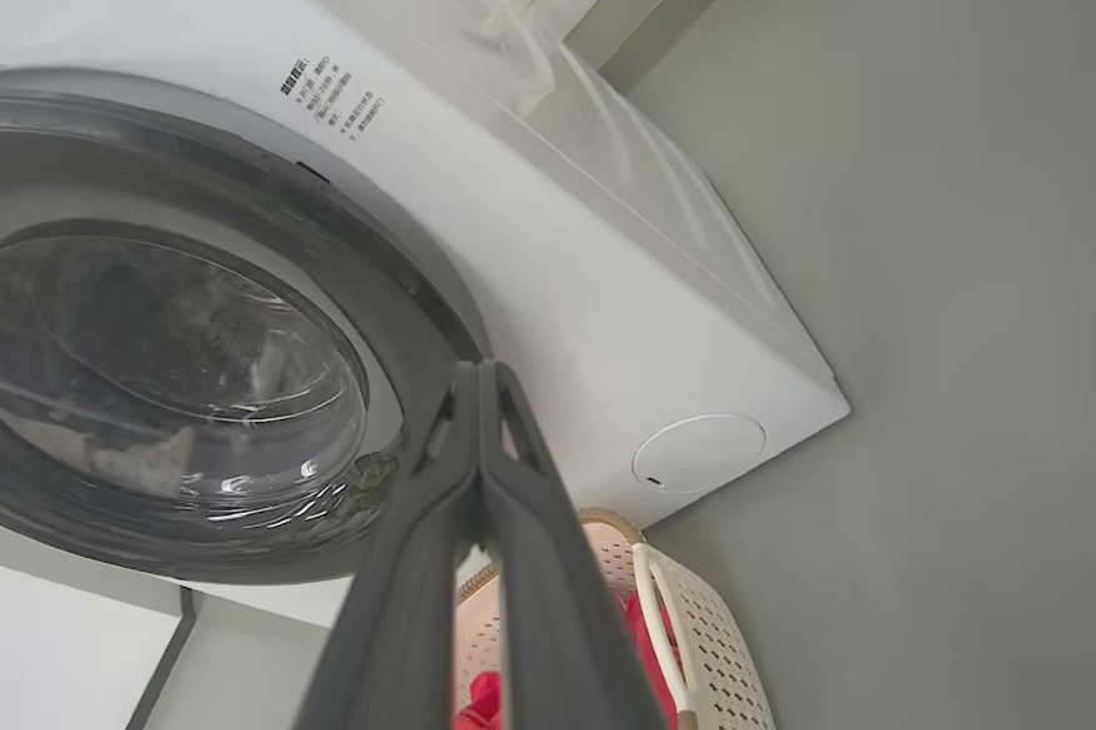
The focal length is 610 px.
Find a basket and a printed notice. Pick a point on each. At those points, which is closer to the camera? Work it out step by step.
Basket: at (717, 691), depth ≈ 35.8 cm
Printed notice: at (340, 102), depth ≈ 29.8 cm
Compare the depths: 29.8 < 35.8
Closer to the camera: printed notice
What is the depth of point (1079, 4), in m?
0.476
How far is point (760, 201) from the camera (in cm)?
65.9
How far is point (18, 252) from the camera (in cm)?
35.9
